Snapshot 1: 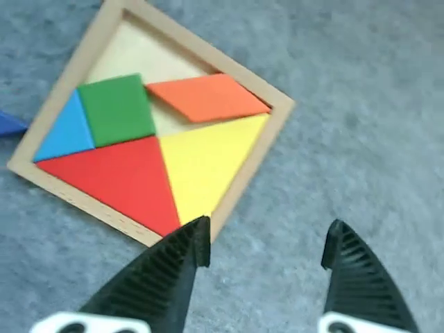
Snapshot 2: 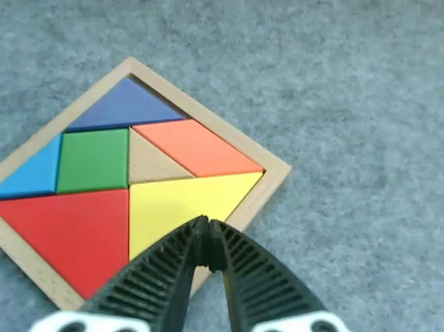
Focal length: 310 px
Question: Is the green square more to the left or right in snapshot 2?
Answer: left

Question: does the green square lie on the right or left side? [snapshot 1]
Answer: left

